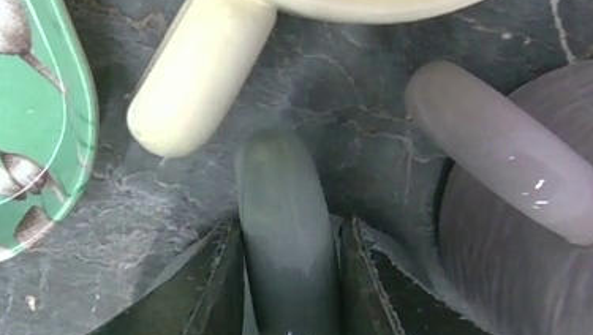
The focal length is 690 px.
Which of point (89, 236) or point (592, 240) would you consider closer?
point (592, 240)

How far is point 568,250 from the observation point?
15.4 centimetres

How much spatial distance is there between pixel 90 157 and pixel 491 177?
0.338ft

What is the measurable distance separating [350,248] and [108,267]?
11.6cm

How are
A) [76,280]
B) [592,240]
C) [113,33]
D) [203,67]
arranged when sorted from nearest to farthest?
[203,67] < [592,240] < [113,33] < [76,280]

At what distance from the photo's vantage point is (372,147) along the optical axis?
0.214 m

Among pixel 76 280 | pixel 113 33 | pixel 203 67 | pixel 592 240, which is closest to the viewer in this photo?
pixel 203 67

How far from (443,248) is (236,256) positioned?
11.0cm

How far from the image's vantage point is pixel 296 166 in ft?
0.461

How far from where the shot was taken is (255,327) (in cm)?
14.3

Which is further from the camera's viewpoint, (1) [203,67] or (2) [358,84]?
(2) [358,84]

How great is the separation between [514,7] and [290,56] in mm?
70

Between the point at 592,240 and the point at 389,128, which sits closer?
the point at 592,240

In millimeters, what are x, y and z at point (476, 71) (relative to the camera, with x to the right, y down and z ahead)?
(56, -30, 210)

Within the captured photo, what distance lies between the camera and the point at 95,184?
20.6cm

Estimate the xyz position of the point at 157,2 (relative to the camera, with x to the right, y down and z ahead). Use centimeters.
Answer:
(-3.9, -4.6, 19.1)

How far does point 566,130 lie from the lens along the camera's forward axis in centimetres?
17.9

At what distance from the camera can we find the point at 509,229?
17.8 centimetres

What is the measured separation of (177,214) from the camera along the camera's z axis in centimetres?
21.3

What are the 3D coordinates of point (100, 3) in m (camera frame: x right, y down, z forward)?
(-0.055, -0.046, 0.190)

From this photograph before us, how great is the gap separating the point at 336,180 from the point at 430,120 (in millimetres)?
62

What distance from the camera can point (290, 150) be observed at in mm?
143

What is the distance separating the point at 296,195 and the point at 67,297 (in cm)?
11.5
